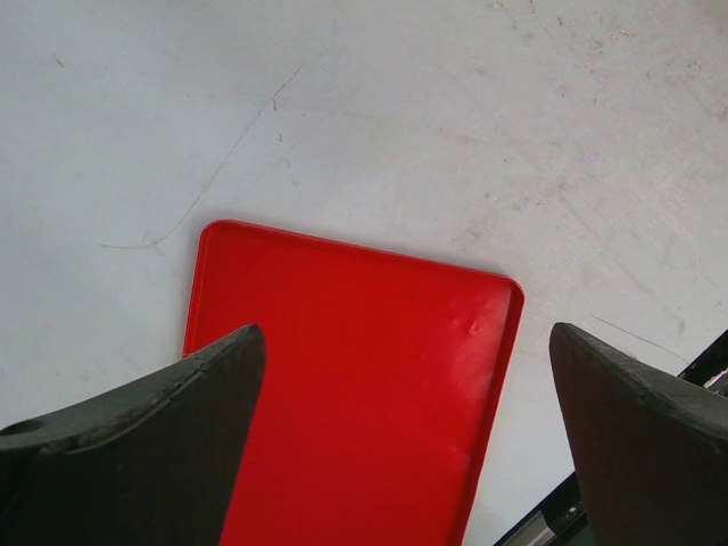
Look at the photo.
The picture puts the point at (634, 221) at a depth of 29.2 centimetres.
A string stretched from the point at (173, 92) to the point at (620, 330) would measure 31.5 centimetres.
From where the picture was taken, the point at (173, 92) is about 30.1 centimetres away.
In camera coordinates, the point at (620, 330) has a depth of 30.4 centimetres.
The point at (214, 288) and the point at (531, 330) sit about 20.4 centimetres from each other.
